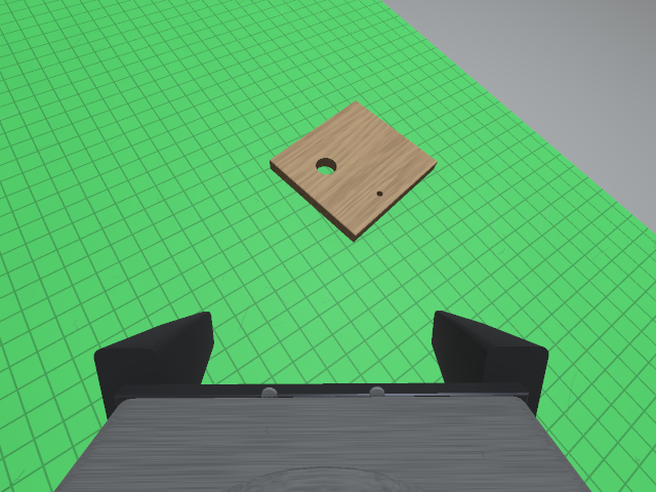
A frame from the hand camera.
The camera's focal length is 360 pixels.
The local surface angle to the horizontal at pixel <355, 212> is 0 deg.
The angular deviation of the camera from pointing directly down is 27 deg.
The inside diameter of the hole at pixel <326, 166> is 1.7 cm.
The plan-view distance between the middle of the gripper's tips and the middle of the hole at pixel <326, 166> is 14.8 cm.
